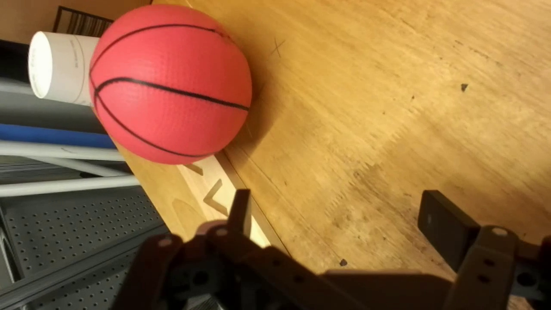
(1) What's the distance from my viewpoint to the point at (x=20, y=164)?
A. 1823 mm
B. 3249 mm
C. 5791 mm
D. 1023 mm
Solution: D.
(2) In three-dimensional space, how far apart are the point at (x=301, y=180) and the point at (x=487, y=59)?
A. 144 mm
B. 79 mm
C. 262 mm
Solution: A.
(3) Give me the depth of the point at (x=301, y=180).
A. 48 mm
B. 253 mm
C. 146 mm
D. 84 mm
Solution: B.
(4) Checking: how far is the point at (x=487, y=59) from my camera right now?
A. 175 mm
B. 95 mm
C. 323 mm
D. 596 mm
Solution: A.
